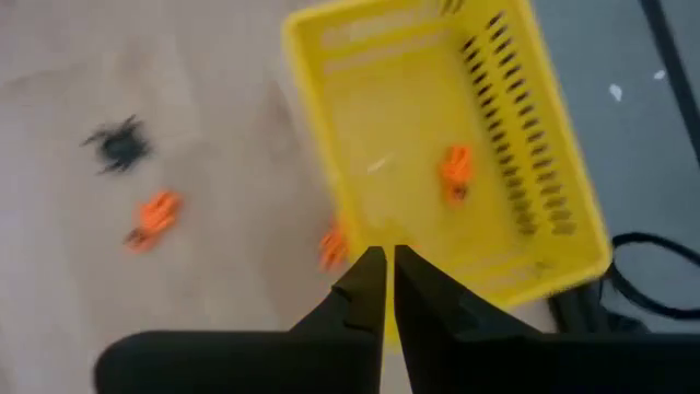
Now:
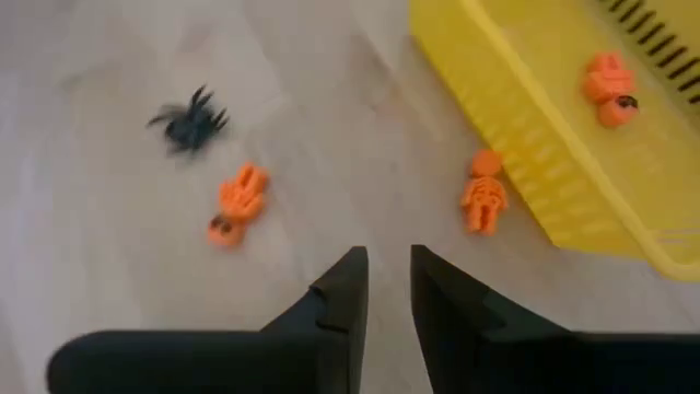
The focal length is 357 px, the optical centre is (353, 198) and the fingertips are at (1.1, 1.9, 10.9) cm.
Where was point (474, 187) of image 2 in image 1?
[329, 236]
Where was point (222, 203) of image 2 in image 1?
[140, 219]
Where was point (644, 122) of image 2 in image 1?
[472, 208]
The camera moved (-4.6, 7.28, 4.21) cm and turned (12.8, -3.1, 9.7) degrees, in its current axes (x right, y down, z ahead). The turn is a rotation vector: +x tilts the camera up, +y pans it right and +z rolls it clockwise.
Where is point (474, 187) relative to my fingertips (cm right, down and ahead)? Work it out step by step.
Same point in image 1: (329, 236)
Lens distortion: small
Corrected for the turn = (329, 236) rotated by (-12.8, 3.1, -9.7) degrees = (362, 322)
Disparity in y = 322 - 187 = 135 px
Pixels from centre = 322 - 198 = 124 px
Depth = (focal length × move down - pixels from centre × move ahead) / disparity = (357 × 7.28 - 124 × 4.21) / 135 = (2598.96 - 522.04) / 135 = 2076.92 / 135 = 15.4 cm
Right of the camera = (x - centre x) × depth / focal length = (474 - 353) × 15.4 / 357 = 5.2 cm
Down from the camera = (y - centre y) × depth / focal length = (187 - 198) × 15.4 / 357 = -0.5 cm
From the fingertips = (right, down, depth) - fingertips = (5.2, -0.5, 15.4) - (1.1, 1.9, 10.9) = (4.1, -2.4, 4.5) cm
Would the fingertips close on that exact spot? no
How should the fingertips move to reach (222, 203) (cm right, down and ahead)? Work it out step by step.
Same point in image 1: (140, 219)
Lens distortion: small
Corrected for the turn = (140, 219) rotated by (-12.8, 3.1, -9.7) degrees = (169, 335)
Disparity in y = 335 - 203 = 132 px
Pixels from centre = 335 - 198 = 137 px
Depth = (focal length × move down - pixels from centre × move ahead) / disparity = (357 × 7.28 - 137 × 4.21) / 132 = (2598.96 - 576.77) / 132 = 2022.19 / 132 = 15.3 cm
Right of the camera = (x - centre x) × depth / focal length = (222 - 353) × 15.3 / 357 = -5.6 cm
Down from the camera = (y - centre y) × depth / focal length = (203 - 198) × 15.3 / 357 = 0.2 cm
From the fingertips = (right, down, depth) - fingertips = (-5.6, 0.2, 15.3) - (1.1, 1.9, 10.9) = (-6.7, -1.7, 4.4) cm
Would the fingertips close on that exact spot? no
